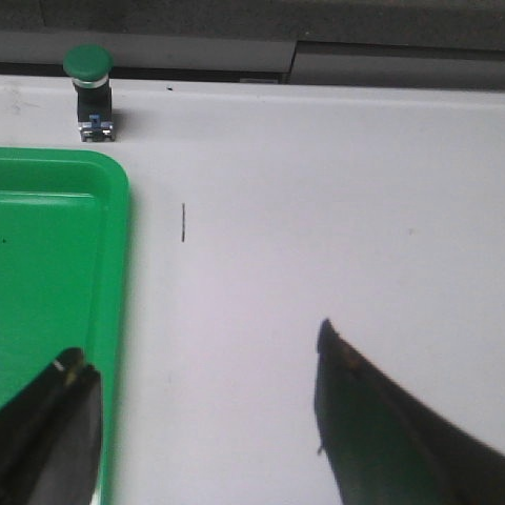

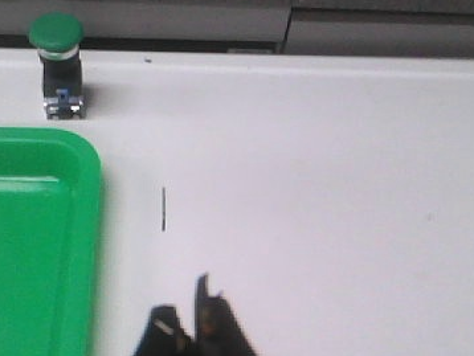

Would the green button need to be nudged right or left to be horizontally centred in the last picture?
right
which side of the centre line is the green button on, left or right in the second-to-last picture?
left
